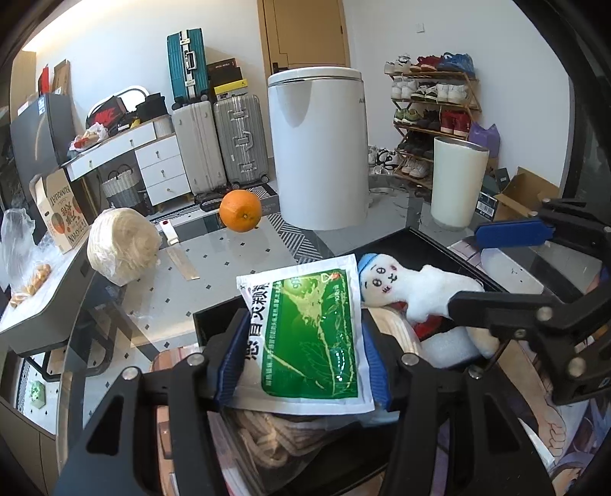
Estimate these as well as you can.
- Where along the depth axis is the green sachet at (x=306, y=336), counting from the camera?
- 9.9 centimeters
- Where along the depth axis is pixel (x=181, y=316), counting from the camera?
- 22.0 centimeters
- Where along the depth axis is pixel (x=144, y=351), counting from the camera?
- 18.1 centimeters
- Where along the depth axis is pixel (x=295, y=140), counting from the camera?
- 26.9 centimeters
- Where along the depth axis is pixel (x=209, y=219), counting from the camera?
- 39.9 centimeters
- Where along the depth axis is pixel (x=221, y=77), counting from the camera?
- 133.1 centimeters
